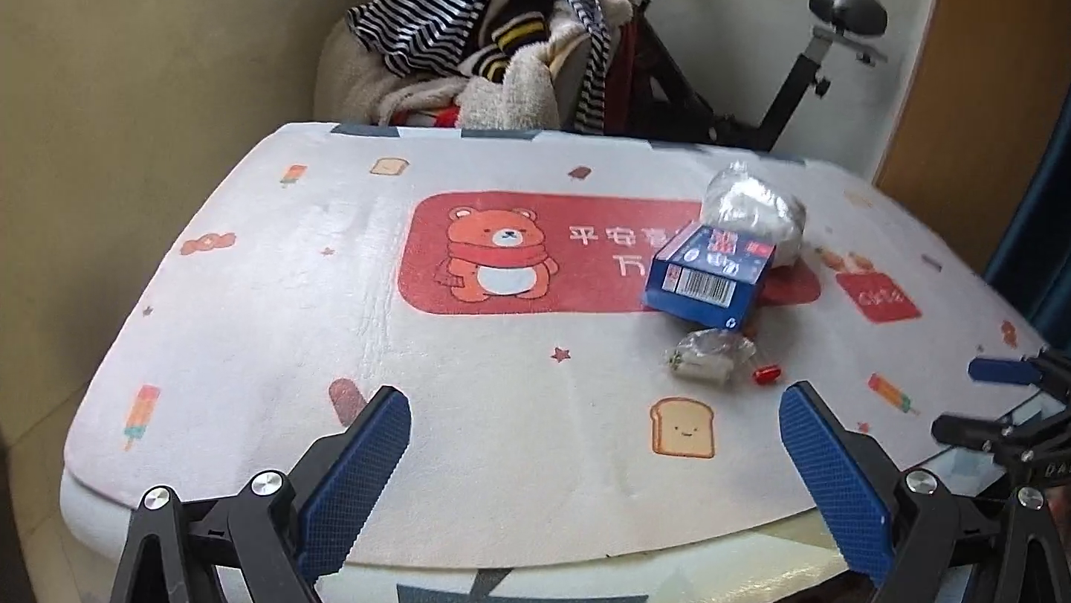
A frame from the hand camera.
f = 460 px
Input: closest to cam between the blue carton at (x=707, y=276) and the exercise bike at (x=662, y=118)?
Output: blue carton
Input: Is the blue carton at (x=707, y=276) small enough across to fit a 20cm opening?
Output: Yep
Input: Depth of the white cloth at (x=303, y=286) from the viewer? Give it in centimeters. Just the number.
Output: 30.4
